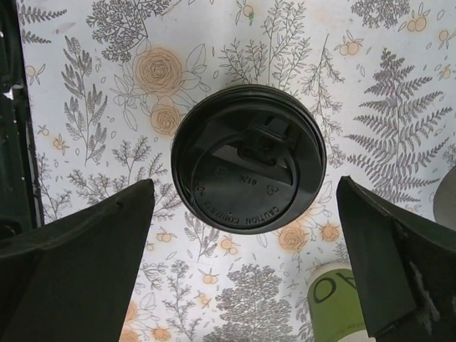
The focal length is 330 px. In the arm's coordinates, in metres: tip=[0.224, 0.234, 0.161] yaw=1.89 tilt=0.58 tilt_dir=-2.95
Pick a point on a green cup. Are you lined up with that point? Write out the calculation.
Green cup: pixel (336, 316)
Spot straight below the gripper: (242, 166)
Gap right in the image ≈ 0.084 m
Gap up in the image ≈ -0.163 m
Image right, in the arm's axes = (cos(yaw), sin(yaw)) = (cos(1.89), sin(1.89)) = (-0.314, 0.949)
Image up, in the arm's axes = (-sin(yaw), cos(yaw)) = (-0.949, -0.314)
Move = gap right × image right + gap up × image up = 0.084 × (-0.314, 0.949) + (-0.163) × (-0.949, -0.314) = (0.128, 0.131) m
New position = tip + move = (0.224, 0.234) + (0.128, 0.131) = (0.352, 0.365) m
Distance to move = √(0.128² + 0.131²) = 0.183 m
Lined up (within 0.02 m)? 0.183 ≥ 0.02, so no
